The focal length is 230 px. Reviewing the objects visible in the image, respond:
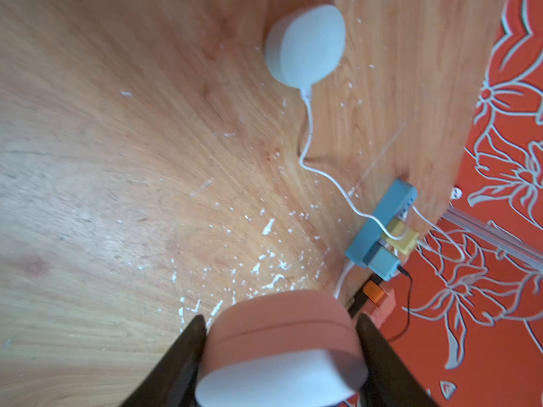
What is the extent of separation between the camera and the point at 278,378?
0.229 ft

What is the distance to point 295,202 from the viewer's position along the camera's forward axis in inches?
10.12

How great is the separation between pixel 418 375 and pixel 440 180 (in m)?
0.533

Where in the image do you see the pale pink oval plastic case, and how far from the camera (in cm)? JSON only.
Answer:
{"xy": [281, 348], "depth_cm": 6.6}

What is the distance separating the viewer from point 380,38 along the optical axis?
0.699 feet

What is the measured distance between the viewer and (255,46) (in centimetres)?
15.2

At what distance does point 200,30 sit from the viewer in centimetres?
13.0

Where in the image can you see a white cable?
(310, 119)

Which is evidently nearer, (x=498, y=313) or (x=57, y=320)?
(x=57, y=320)

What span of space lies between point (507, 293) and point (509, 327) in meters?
0.090

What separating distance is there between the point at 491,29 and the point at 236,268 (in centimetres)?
51.3

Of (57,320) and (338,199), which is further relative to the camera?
(338,199)

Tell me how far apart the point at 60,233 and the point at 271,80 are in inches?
6.49

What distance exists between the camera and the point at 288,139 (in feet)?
0.681

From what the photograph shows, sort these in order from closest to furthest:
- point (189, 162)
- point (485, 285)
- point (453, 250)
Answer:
point (189, 162), point (485, 285), point (453, 250)

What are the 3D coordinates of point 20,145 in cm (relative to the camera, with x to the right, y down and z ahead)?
(-12.0, -2.6, 11.3)

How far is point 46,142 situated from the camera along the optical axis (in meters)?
0.117

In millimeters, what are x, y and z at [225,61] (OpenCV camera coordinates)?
(-29, -86, 146)

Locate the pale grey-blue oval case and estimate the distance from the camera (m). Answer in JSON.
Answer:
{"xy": [303, 46], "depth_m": 0.144}

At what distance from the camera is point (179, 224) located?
0.604 feet
